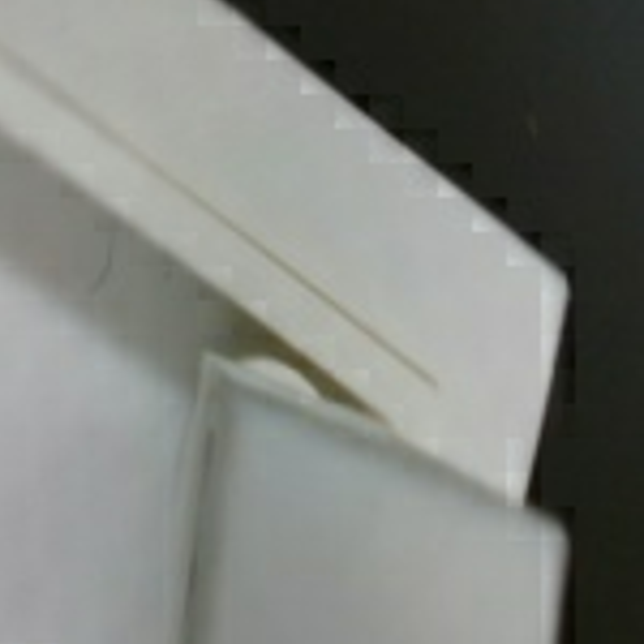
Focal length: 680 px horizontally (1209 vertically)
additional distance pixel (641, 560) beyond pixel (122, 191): 0.050 metres
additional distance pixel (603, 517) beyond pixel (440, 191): 0.038 metres
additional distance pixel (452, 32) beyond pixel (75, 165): 0.042 metres
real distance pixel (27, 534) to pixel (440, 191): 0.093 metres
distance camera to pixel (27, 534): 0.140 metres
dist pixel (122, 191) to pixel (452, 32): 0.080 metres
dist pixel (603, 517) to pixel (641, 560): 0.012 metres
